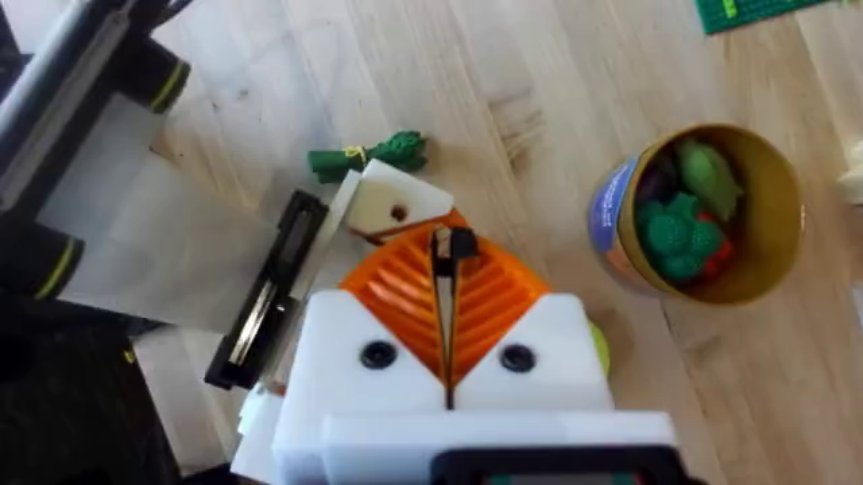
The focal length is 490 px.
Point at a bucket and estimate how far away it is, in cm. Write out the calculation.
Position in the image: (765, 224)
Opposite edges: (680, 297), (714, 124)
Apparent size = √((714 - 680)² + (297 - 124)²) = 176 px
Actual size ≈ 13.7 cm
Distance from the camera = focal length × actual size / apparent size = 490 × 13.7 / 176 = 38.1 cm
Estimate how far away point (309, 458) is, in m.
0.115
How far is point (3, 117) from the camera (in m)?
0.127
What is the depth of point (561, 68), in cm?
46.1
